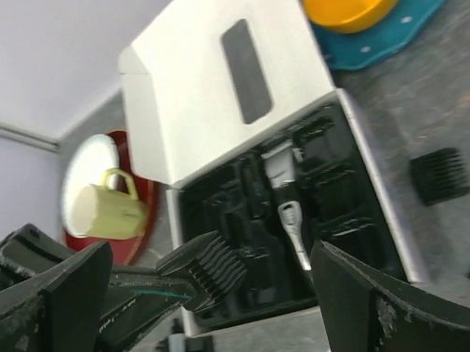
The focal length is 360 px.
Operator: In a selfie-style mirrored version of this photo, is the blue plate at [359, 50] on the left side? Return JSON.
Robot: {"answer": "yes"}
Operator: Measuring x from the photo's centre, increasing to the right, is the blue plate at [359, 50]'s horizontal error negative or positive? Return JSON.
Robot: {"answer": "positive"}
